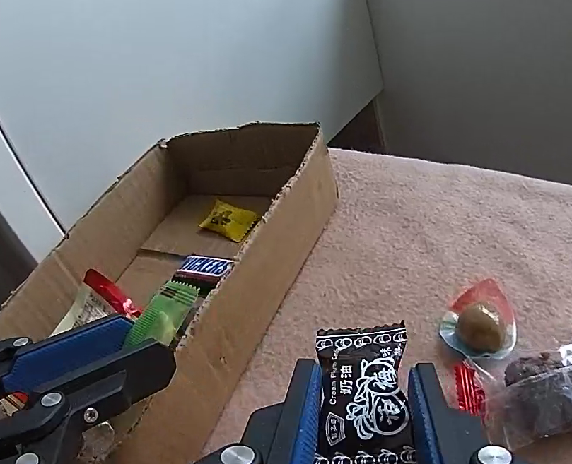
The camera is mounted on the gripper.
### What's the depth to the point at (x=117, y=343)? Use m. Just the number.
0.16

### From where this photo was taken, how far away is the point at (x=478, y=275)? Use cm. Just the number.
24

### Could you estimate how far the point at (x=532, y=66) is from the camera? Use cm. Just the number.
58

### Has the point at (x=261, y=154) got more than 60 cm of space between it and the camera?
No

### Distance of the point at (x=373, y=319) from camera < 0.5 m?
Yes

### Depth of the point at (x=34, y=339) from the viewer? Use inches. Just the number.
11

